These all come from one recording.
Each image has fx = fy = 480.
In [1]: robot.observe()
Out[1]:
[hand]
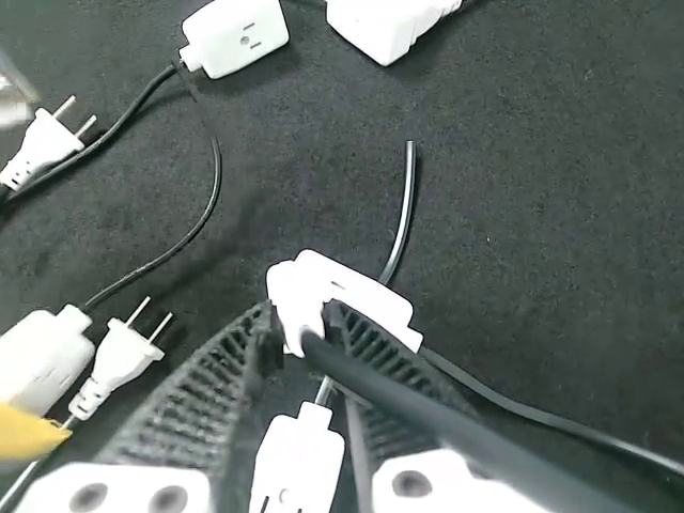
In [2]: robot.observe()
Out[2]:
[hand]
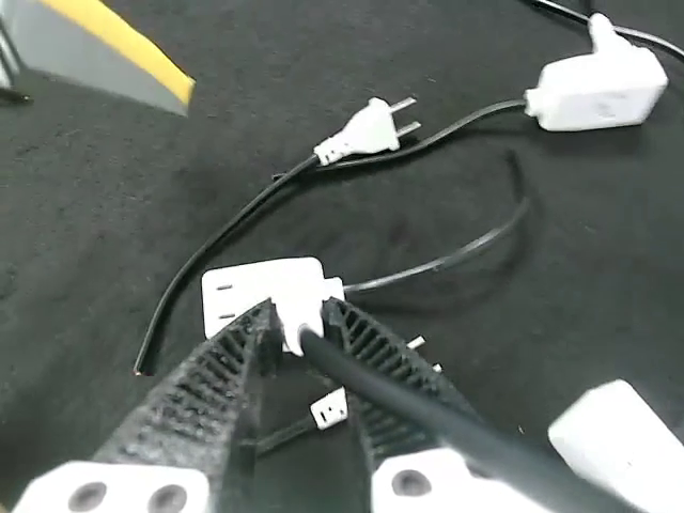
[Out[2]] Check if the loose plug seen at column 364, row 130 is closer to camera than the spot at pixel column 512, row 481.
no
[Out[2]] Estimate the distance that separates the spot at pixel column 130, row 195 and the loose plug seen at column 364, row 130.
I'd say 11.8cm.
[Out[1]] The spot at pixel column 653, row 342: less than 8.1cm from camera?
no
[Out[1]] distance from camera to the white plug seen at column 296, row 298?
It's 13.1cm away.
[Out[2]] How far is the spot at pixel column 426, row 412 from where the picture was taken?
Looks like 8.7cm.
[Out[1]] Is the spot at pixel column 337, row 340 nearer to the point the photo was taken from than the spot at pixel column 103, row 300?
yes
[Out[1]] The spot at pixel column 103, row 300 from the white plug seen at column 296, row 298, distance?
It comes to 12.3cm.
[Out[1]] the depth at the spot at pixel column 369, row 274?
Approximately 21.0cm.
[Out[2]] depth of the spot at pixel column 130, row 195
Approximately 23.9cm.
